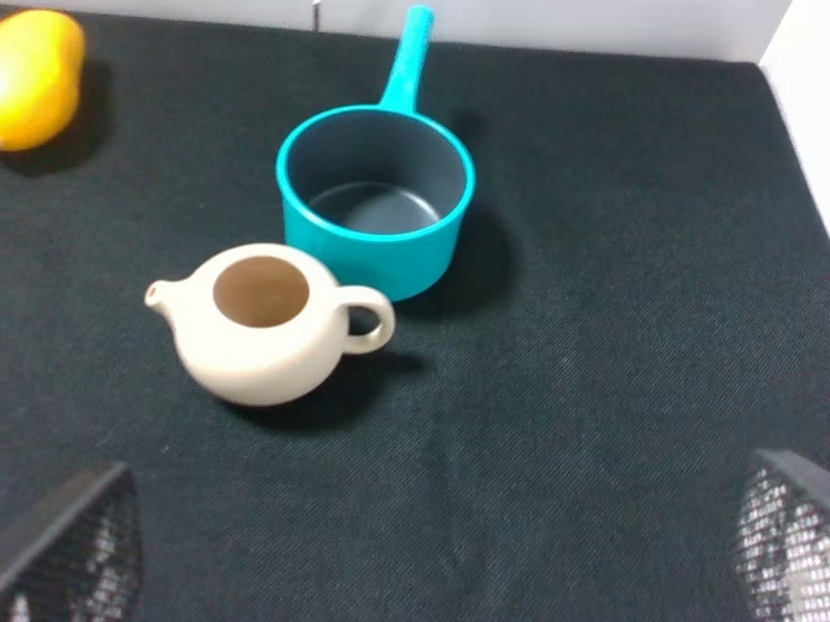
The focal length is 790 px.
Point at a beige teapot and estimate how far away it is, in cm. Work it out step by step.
Position in the image: (292, 324)
Edge pixels: (185, 365), (332, 276)
Span in pixels = sqrt((332 - 185)^2 + (365 - 276)^2) = 172 px
Real span: about 8.6 cm
Depth = focal length * real span / span in pixels = 790 * 8.6 / 172 = 39.5 cm
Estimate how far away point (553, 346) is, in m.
0.47
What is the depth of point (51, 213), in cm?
48.5
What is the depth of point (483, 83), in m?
0.62
